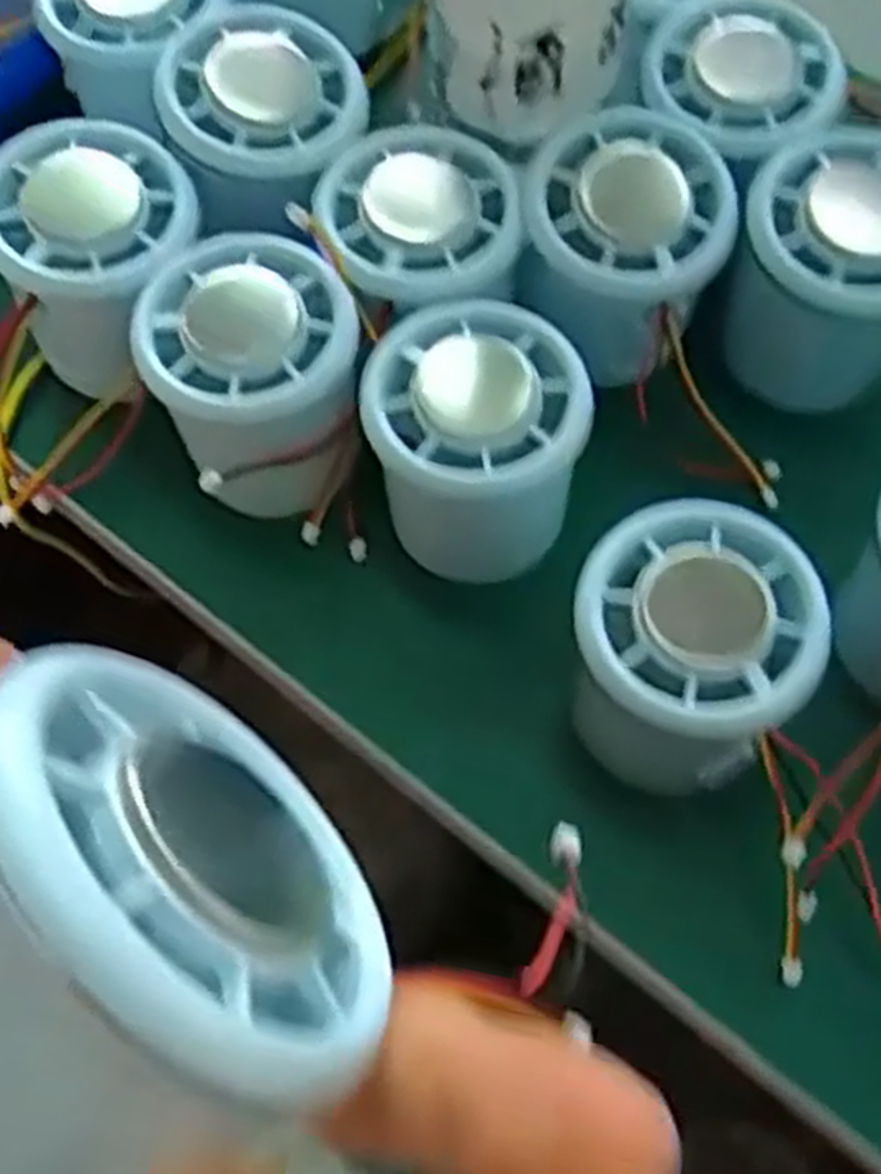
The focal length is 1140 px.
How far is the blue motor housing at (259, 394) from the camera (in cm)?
31.0
